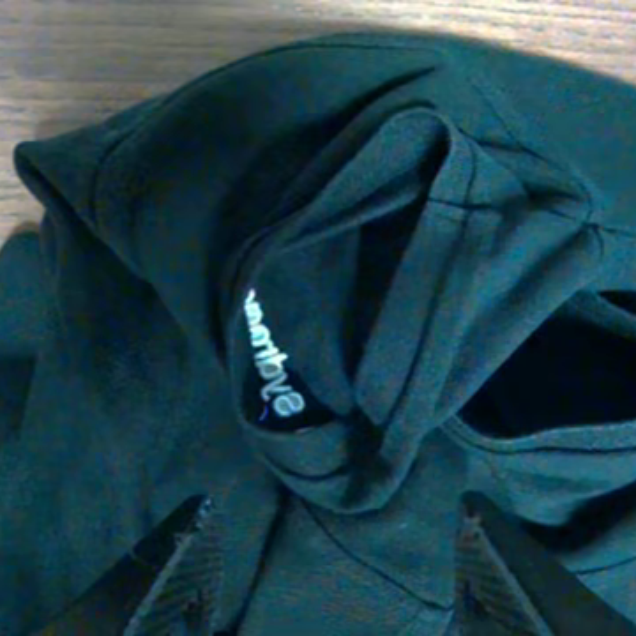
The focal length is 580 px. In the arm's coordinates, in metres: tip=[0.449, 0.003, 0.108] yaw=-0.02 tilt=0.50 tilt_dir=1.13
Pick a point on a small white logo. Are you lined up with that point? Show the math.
Small white logo: pixel (280, 391)
Going straight down, the gripper lands at: (269, 436)
Offset right in the picture ≈ 0.004 m
Offset up in the picture ≈ 0.013 m
Picture right, in the arm's axes = (cos(yaw), sin(yaw)) = (cos(-0.02), sin(-0.02)) = (1.000, -0.020)
Picture up, in the arm's axes = (-sin(yaw), cos(yaw)) = (0.020, 1.000)
Move = offset right × picture right + offset up × picture up = 0.004 × (1.000, -0.020) + 0.013 × (0.020, 1.000) = (0.004, 0.013) m
New position = tip + move = (0.449, 0.003) + (0.004, 0.013) = (0.453, 0.016) m
Distance to move = √(0.004² + 0.013²) = 0.014 m
Lined up (within 0.02 m)? 0.014 < 0.02, so yes
